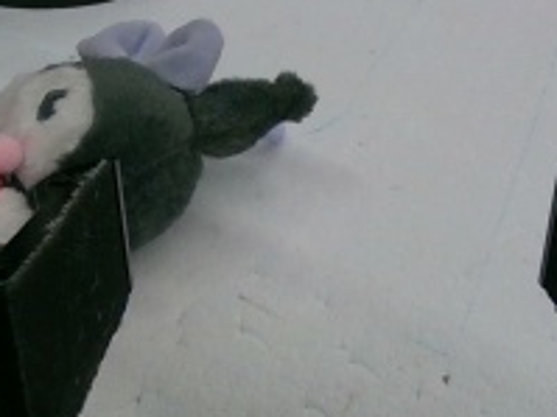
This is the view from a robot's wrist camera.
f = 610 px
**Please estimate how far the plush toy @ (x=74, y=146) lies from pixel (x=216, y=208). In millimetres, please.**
64 millimetres

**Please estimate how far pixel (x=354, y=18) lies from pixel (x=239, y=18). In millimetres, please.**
54 millimetres

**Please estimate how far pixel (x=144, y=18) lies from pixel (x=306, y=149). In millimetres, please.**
109 millimetres

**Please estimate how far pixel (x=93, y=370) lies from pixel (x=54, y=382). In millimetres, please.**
12 millimetres

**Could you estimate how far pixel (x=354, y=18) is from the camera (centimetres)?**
29.1 centimetres

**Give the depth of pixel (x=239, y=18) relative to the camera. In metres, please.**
0.285 metres

